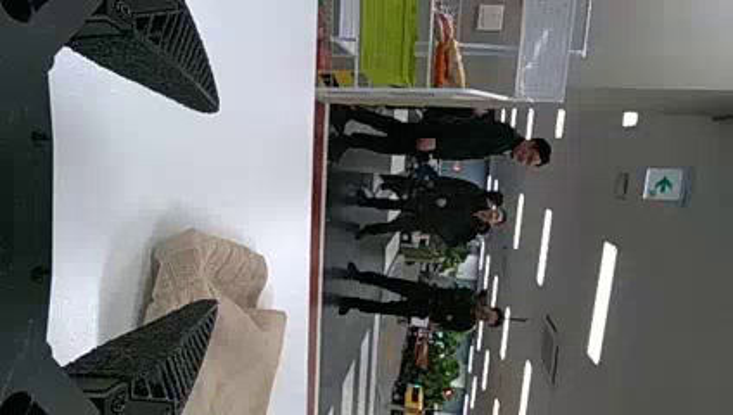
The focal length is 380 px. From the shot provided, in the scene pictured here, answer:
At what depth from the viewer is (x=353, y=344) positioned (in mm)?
4723

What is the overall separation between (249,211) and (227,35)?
7.25 inches

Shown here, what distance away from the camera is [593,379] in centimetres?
382.0

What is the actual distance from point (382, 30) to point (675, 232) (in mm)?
2756

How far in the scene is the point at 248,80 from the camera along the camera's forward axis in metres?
0.398

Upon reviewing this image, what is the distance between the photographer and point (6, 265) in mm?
79

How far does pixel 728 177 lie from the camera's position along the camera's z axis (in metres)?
2.290

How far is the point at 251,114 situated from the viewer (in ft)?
1.353

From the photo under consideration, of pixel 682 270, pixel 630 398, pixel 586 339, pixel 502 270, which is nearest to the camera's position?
pixel 682 270

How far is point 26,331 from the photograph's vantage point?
83 millimetres

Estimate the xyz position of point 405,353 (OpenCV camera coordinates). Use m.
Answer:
(0.745, 2.846, 7.195)

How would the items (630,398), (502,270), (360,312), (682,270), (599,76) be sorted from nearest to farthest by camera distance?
(599,76) → (682,270) → (630,398) → (360,312) → (502,270)

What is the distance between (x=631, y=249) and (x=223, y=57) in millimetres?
3948

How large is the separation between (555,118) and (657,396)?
14.922 feet

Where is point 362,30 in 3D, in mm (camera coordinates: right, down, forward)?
(-17, -671, 1424)

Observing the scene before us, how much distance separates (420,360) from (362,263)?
3299 millimetres

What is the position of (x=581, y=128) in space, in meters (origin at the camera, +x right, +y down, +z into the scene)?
(2.854, -1.024, 4.937)

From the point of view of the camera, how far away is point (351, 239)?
4.277 meters

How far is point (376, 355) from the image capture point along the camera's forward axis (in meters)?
6.452

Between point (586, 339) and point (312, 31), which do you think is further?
point (586, 339)

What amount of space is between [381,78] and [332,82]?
2.710 ft

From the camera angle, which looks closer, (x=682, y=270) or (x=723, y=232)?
(x=723, y=232)

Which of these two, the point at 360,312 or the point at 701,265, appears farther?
the point at 360,312
